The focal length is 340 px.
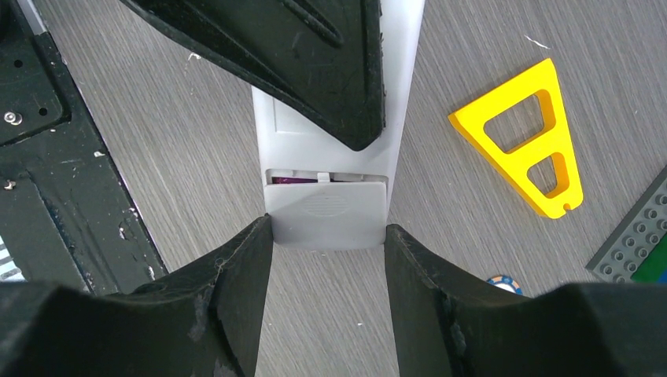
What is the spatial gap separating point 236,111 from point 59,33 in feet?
0.499

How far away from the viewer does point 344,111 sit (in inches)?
4.21

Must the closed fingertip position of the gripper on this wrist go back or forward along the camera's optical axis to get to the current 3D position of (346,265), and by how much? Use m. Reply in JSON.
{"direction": "forward", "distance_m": 0.146}

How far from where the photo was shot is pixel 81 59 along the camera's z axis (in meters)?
0.272

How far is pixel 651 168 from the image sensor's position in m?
0.311

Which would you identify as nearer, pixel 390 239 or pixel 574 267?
pixel 390 239

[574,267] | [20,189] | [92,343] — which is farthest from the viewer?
[574,267]

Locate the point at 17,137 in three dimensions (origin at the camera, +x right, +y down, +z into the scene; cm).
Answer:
(-24.9, -4.1, 26.4)

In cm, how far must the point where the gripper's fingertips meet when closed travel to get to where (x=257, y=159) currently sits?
15.5

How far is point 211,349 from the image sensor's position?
0.074 metres

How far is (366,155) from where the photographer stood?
130 millimetres

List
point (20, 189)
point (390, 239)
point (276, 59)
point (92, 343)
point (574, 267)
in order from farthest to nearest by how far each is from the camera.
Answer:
point (574, 267) → point (20, 189) → point (390, 239) → point (276, 59) → point (92, 343)

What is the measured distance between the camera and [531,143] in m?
0.285

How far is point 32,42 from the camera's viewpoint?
0.265 metres

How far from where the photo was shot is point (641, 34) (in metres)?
0.304

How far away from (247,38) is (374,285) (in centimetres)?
24.7

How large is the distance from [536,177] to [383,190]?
0.231 metres

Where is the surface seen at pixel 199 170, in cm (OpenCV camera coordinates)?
(-11.3, -1.6, 28.3)

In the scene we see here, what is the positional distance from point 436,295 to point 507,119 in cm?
27.2

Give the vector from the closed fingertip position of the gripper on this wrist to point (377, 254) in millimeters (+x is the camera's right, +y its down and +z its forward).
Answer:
(39, 40, 147)

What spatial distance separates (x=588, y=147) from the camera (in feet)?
1.003

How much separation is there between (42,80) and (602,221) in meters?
0.491

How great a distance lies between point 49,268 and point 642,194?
0.522 metres

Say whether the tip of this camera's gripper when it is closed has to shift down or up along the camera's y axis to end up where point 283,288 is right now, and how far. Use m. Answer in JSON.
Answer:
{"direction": "down", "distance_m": 0.068}

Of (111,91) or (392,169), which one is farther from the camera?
(111,91)

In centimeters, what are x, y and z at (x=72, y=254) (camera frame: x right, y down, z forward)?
(-21.6, 5.4, 27.6)
